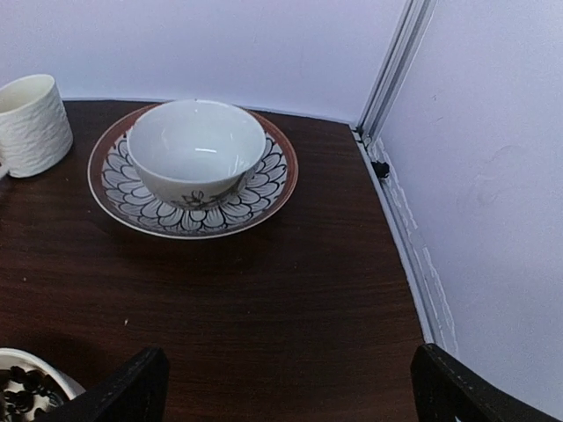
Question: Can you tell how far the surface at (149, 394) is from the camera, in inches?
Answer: ~3.2in

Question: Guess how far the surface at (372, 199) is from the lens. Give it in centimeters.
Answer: ~34.6cm

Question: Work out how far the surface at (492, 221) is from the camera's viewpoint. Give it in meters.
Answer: ~0.239m

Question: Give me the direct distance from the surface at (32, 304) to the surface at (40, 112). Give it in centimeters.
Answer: ~18.8cm

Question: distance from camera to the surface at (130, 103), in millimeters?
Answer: ~378mm

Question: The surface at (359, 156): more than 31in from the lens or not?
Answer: No

